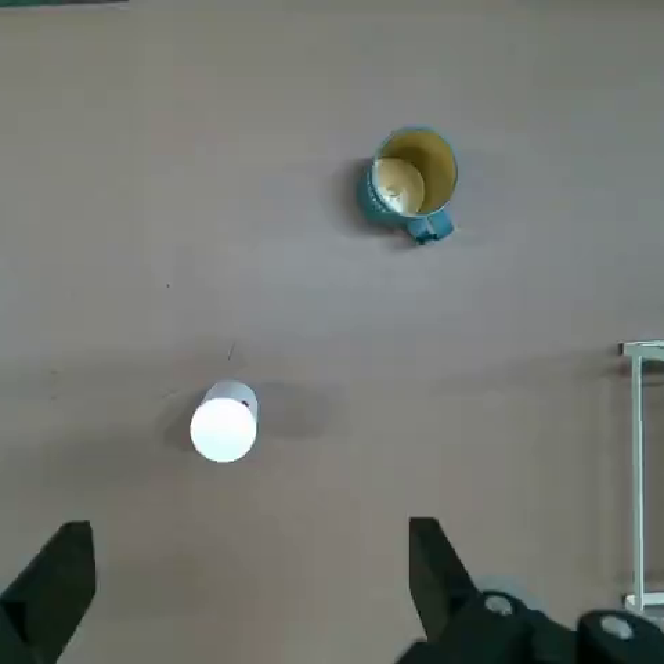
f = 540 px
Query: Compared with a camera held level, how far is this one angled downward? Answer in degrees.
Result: 83 degrees
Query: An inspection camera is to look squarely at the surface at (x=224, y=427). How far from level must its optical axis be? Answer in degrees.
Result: 89 degrees
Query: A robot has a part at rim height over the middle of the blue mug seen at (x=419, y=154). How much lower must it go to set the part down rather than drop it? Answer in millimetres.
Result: 83 mm
